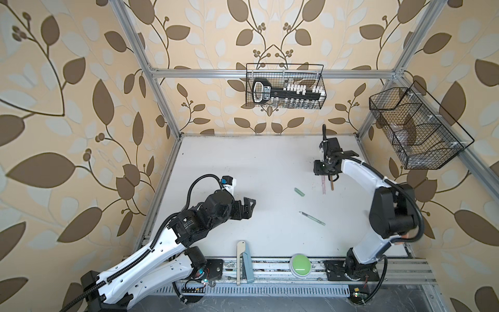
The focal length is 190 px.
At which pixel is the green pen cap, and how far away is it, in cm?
(296, 189), 97.2 cm
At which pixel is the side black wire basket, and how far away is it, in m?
(424, 137), 0.736 m
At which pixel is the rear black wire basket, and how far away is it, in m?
(268, 86), 0.827 m
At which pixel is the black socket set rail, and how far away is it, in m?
(263, 91), 0.847 m
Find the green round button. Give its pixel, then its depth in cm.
(301, 265), 74.7 cm
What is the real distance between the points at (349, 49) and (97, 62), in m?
0.997
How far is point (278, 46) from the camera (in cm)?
85.2
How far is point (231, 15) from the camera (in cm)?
76.5
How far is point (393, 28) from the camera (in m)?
0.797
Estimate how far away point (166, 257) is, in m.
0.462
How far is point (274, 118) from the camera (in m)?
1.159
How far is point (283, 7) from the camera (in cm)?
74.5
